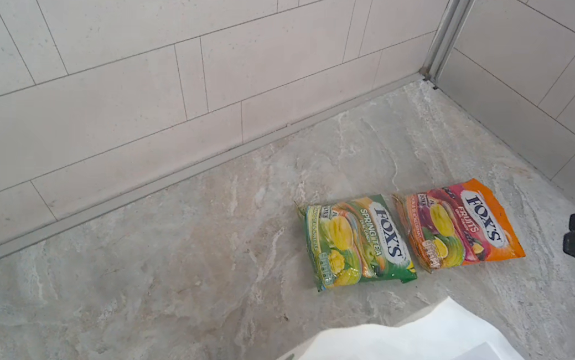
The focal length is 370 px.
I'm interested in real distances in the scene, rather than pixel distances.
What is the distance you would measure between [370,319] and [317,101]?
40.6 centimetres

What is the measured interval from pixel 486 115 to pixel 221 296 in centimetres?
64.9

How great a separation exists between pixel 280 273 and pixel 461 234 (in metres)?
0.265

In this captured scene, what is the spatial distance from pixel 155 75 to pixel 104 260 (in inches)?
9.93

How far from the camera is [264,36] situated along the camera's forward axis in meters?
0.575

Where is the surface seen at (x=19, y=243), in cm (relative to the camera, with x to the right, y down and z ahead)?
(-39.4, 8.7, 51.3)

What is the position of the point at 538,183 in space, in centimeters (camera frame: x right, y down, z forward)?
(42.7, 1.0, 66.2)

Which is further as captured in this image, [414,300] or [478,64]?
[478,64]

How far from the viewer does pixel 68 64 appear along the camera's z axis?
1.428 ft

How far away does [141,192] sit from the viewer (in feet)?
1.905

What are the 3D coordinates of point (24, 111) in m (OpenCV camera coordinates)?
(-0.320, -0.077, 0.436)

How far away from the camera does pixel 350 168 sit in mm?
649

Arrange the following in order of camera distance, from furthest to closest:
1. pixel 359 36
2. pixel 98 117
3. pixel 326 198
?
pixel 359 36, pixel 326 198, pixel 98 117

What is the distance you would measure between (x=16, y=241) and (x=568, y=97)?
91.1 cm

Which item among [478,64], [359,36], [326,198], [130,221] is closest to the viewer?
[130,221]

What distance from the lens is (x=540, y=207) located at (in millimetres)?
630

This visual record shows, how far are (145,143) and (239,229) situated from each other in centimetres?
19.3

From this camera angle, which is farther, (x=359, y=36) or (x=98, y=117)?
(x=359, y=36)

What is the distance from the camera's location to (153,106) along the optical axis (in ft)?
1.762

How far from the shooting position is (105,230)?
53.1cm

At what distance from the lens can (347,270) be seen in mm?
492

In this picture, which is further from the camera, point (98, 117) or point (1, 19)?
point (98, 117)

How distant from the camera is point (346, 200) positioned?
0.604 meters
